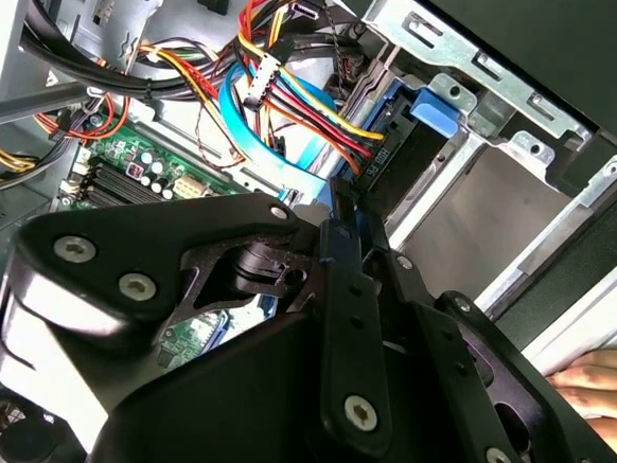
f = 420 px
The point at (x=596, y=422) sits 33.8 centimetres from the camera.
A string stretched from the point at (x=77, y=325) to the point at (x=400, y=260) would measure 8.9 centimetres.
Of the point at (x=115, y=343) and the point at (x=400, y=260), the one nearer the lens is the point at (x=115, y=343).
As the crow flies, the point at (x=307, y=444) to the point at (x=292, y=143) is 24.6 centimetres.
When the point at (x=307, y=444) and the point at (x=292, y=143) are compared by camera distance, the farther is the point at (x=292, y=143).
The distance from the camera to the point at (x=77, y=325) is 6.8 centimetres.
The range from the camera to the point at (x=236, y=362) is 7.3 centimetres.
